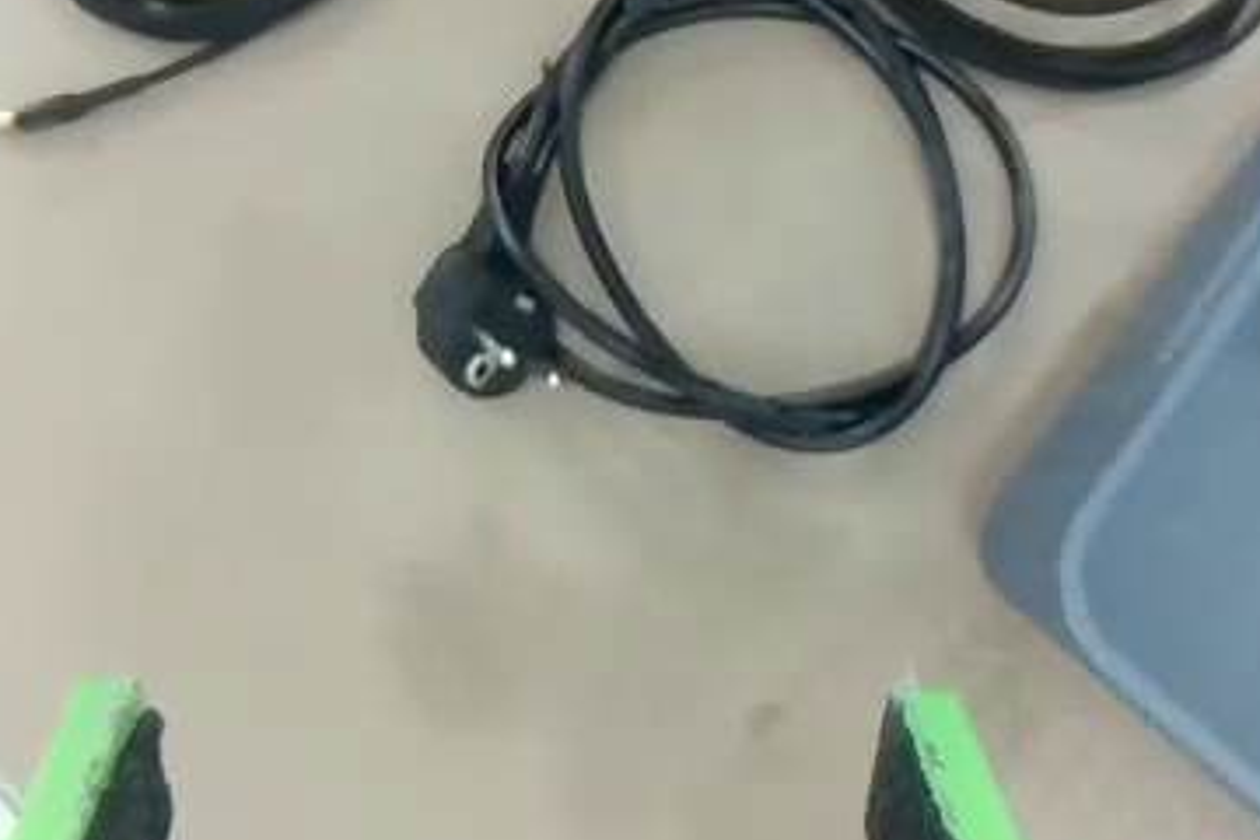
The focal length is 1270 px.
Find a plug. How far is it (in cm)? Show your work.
Location: (481, 320)
Edge pixels: (434, 260), (522, 382)
Apparent span = √((522 - 434)² + (382 - 260)²) = 150 px
Real span ≈ 4.3 cm
Depth = focal length × real span / apparent span = 1270 × 4.3 / 150 = 36.4 cm
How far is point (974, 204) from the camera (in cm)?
38.6
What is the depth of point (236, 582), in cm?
38.2
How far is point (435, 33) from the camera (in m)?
0.396
